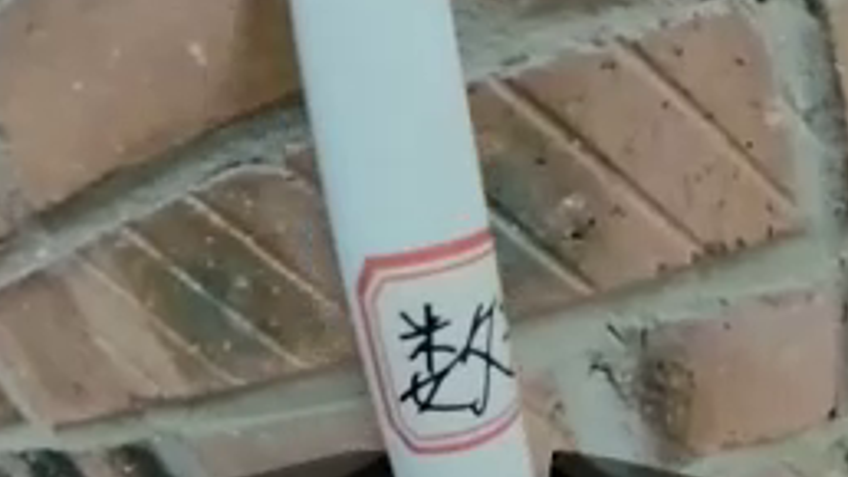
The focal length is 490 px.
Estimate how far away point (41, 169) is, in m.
0.10
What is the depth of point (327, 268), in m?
0.10
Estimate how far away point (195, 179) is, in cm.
9.7
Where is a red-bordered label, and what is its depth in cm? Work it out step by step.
Location: (438, 340)
Opposite edges: (369, 359), (508, 334)
Size in the image = sqrt((508 - 369)^2 + (359 - 334)^2) = 141 px
Real size ≈ 2.1 cm
Depth = focal length * real size / size in the image = 490 * 2.1 / 141 = 7.3 cm
